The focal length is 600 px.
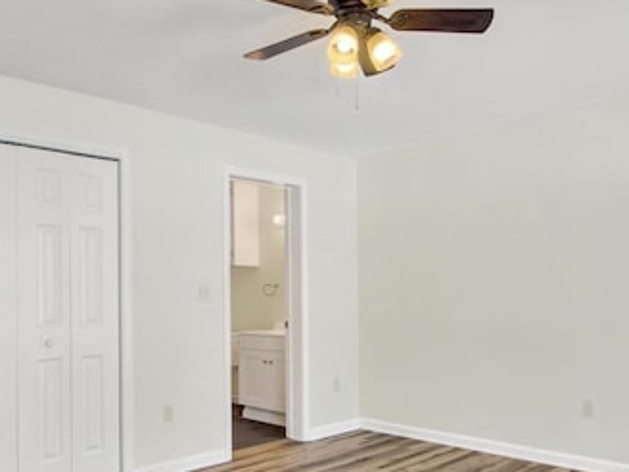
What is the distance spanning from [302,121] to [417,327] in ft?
6.37

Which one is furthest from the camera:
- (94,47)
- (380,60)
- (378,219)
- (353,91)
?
(378,219)

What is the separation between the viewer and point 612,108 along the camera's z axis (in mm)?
4019

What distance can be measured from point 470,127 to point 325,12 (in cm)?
240

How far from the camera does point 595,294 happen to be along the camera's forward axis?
13.0 ft

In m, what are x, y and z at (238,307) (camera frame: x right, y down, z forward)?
(-0.93, 0.90, 7.38)

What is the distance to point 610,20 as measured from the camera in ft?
9.29

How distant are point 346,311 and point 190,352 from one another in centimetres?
167

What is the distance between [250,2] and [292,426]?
3464mm

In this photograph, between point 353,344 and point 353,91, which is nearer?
point 353,91

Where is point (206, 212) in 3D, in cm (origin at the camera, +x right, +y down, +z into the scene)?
(-78, -16, 437)

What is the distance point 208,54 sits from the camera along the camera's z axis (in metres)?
3.24

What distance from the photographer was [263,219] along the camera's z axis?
24.5 ft

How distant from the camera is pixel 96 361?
3.74 metres

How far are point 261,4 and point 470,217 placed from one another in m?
2.63

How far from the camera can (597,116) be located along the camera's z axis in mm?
4088

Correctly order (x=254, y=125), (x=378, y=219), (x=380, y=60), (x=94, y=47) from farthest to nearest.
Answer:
(x=378, y=219) > (x=254, y=125) > (x=94, y=47) > (x=380, y=60)

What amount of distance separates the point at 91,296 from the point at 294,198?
6.43ft

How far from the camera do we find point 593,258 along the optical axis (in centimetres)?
401

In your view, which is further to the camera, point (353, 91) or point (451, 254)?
point (451, 254)

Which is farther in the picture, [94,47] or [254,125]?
[254,125]

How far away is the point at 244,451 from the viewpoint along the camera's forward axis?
4556 mm

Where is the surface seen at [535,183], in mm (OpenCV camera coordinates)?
(1607, -372, 4358)
